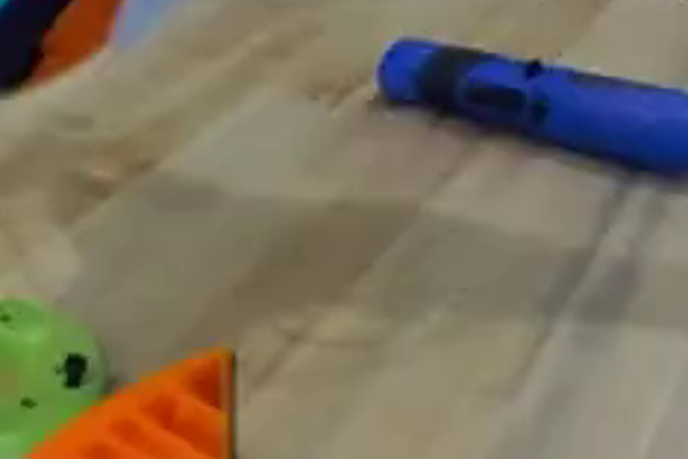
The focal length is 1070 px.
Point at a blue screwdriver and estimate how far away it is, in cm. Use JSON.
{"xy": [648, 127], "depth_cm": 59.3}
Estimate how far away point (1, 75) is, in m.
0.335
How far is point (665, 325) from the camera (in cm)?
49.9
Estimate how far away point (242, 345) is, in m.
0.461
